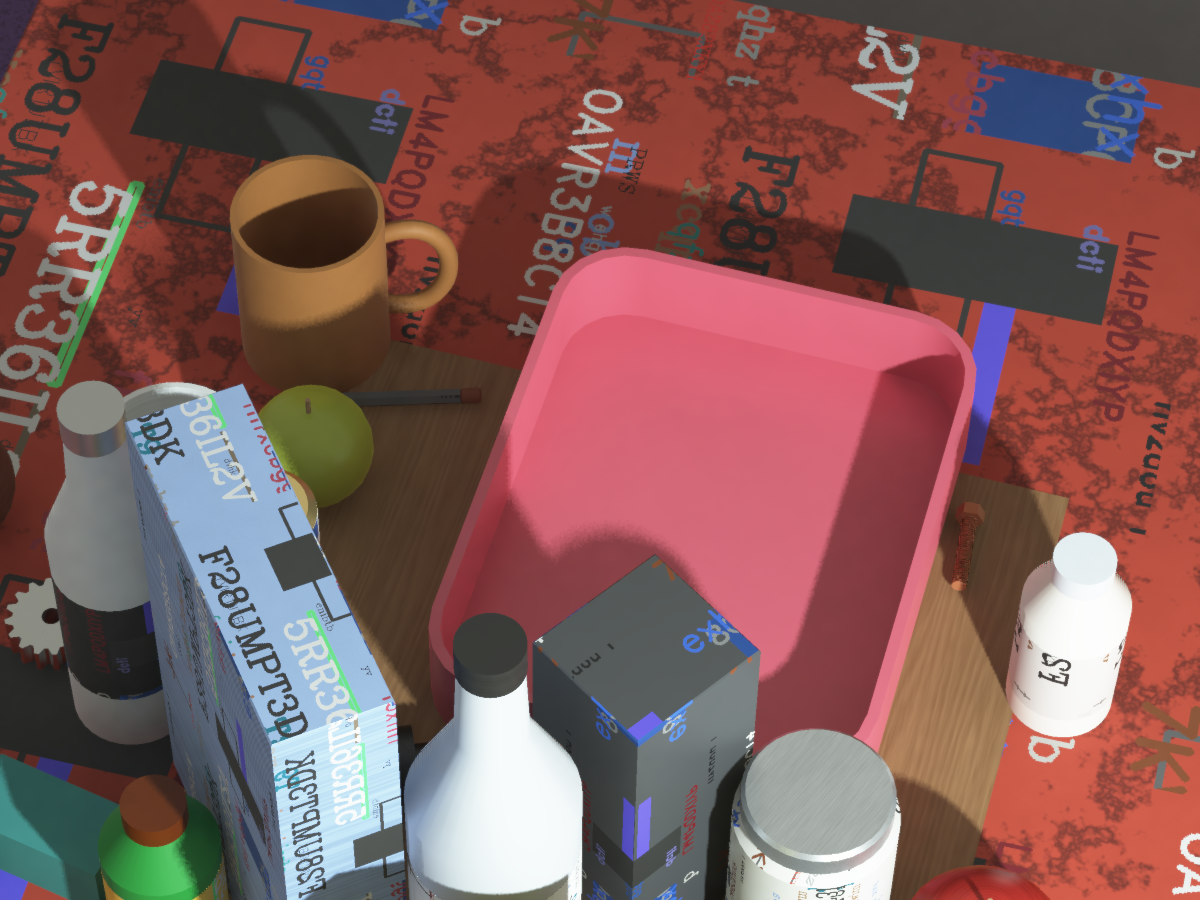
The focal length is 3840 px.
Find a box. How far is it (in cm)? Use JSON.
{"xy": [651, 732], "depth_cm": 163.5}
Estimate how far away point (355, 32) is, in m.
2.145
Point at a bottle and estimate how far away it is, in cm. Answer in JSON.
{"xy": [493, 785], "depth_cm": 158.8}
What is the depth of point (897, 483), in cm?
195.9
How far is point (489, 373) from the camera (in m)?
2.002
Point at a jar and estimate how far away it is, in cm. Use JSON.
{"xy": [814, 821], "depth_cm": 169.6}
